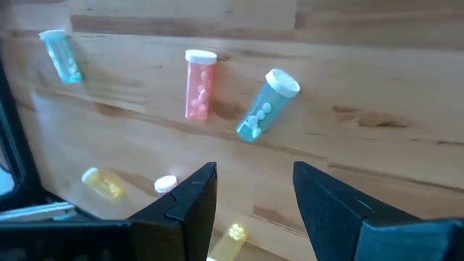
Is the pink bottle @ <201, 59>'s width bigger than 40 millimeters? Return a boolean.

false

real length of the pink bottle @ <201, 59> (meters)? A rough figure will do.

0.07 meters

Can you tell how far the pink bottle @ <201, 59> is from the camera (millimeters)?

203 millimeters

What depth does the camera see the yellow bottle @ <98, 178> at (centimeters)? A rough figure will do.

36 centimeters

